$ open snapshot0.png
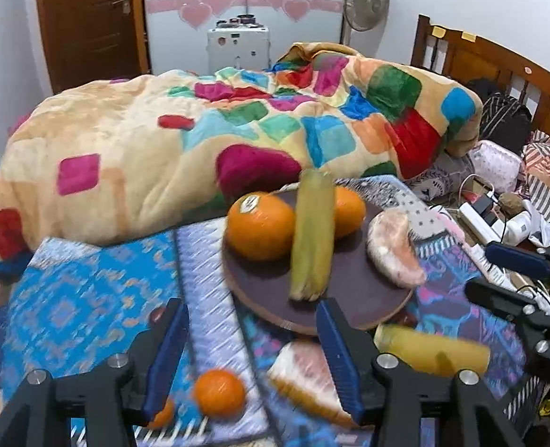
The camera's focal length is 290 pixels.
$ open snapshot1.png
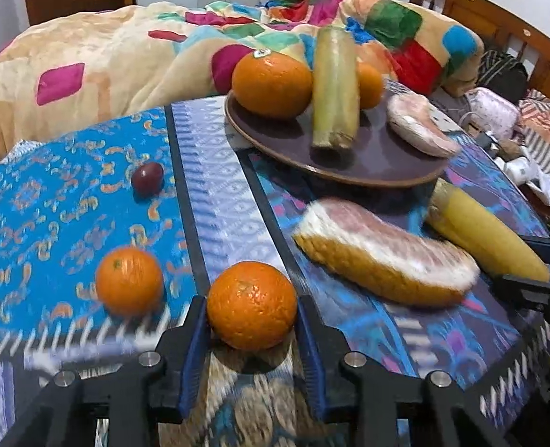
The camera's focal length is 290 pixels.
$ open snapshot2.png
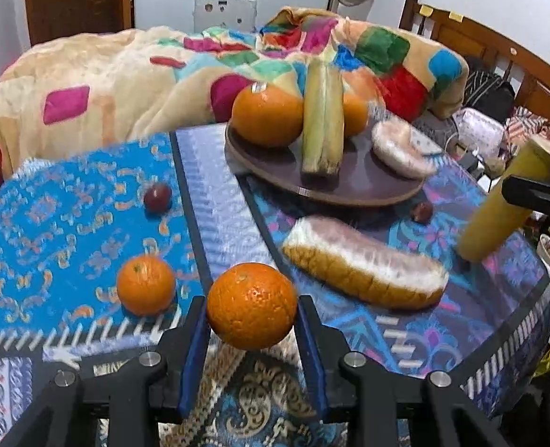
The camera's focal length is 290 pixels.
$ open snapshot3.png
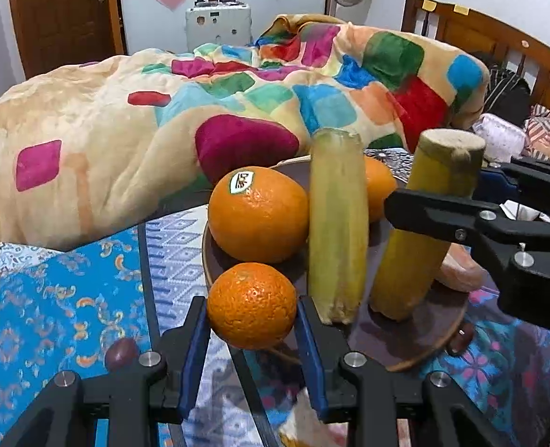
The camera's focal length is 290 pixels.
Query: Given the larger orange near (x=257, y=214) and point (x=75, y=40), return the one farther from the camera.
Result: I'd go with point (x=75, y=40).
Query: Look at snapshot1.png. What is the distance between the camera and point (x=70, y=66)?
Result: Estimated at 0.357 metres.
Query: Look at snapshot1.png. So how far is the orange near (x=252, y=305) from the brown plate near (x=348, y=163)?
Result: That's roughly 0.140 metres.
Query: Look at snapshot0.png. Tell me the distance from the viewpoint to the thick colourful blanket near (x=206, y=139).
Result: Its depth is about 0.472 metres.
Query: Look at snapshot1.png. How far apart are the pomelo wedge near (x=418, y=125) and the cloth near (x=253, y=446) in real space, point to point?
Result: roughly 0.244 metres
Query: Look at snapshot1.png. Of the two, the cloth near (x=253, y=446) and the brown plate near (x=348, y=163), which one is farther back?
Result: The brown plate, by depth.
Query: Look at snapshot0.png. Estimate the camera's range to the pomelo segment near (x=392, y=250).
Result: 0.260 metres or so.
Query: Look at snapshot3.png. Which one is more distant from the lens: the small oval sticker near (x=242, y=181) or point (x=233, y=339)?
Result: Farther: the small oval sticker near (x=242, y=181)
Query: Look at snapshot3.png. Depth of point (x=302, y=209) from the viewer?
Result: About 0.171 metres.
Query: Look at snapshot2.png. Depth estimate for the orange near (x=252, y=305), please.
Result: The camera is 0.100 metres from the orange near (x=252, y=305).
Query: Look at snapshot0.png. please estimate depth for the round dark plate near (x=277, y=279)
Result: Around 0.265 metres.
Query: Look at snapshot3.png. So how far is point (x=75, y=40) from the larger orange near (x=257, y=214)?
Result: ~2.574 metres
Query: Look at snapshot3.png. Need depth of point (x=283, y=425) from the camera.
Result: Roughly 0.123 metres from the viewpoint.
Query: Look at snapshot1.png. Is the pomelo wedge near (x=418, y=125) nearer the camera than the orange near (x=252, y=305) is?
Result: Nope.
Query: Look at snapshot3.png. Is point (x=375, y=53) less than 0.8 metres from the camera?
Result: Yep.
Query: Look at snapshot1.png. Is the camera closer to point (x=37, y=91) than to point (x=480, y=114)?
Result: Yep.
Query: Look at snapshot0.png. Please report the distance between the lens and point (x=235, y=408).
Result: Close to 0.167 metres.
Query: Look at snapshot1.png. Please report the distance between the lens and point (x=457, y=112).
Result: Close to 0.648 metres.
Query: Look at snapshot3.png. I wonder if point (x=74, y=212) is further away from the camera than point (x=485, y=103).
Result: Nope.
